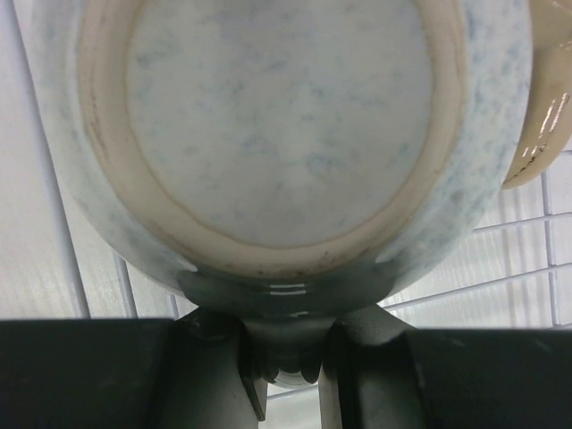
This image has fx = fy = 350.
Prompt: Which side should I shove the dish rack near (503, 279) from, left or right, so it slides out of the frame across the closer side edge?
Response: Left

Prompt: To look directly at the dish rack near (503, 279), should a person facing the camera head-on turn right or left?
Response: Left

